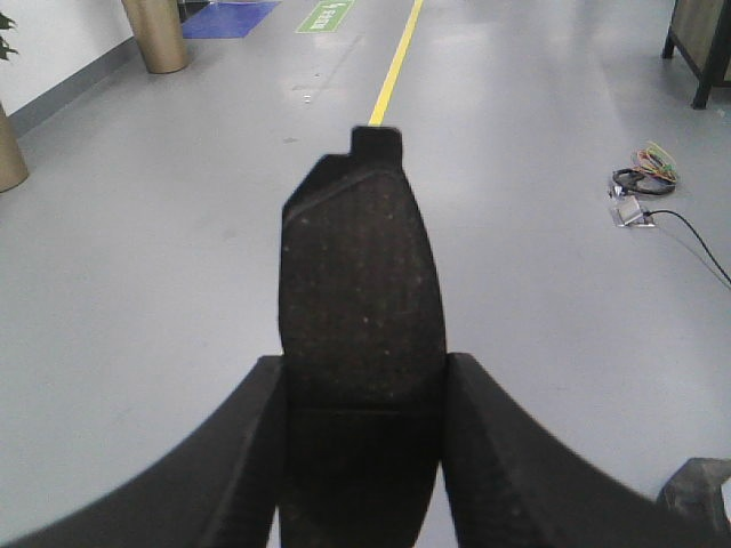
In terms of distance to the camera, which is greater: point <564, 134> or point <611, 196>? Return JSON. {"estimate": "point <564, 134>"}
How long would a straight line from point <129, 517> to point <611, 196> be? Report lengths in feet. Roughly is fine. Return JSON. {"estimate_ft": 7}
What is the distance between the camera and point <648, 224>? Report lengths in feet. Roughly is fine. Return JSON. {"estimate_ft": 6}
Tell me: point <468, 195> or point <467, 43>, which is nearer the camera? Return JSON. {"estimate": "point <468, 195>"}
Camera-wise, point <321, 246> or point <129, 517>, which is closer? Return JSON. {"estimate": "point <129, 517>"}
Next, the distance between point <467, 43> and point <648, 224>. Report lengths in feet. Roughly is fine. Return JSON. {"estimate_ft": 6}
